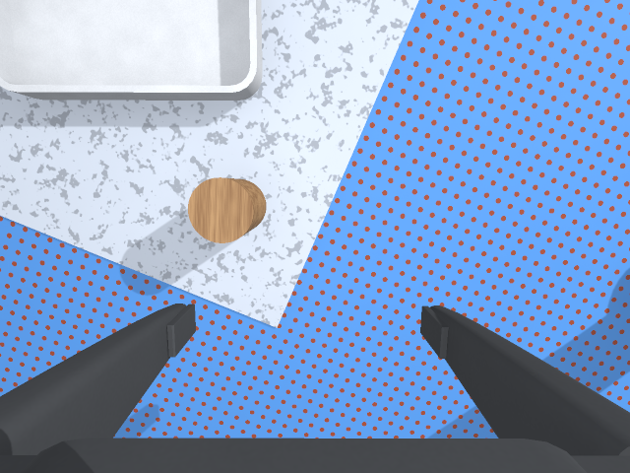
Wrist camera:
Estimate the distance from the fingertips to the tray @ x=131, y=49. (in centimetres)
21.5 centimetres

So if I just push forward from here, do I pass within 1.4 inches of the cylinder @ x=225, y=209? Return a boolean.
False

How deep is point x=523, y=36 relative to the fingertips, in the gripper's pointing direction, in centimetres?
11.2 centimetres

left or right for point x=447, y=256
Right

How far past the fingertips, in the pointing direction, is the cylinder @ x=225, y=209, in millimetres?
69 millimetres

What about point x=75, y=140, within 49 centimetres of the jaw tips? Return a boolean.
True

